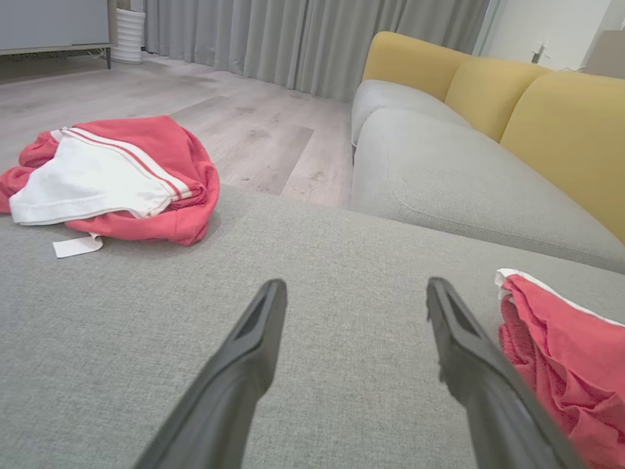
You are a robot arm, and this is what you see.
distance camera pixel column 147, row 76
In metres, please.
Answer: 2.719 m.
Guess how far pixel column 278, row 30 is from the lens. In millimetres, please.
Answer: 3428 mm.
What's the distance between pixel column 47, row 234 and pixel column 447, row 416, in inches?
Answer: 13.7 in.
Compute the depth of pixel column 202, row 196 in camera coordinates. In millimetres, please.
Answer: 369 mm.
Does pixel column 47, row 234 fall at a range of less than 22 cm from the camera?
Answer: No.
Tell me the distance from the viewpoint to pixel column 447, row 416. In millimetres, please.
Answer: 213 mm.
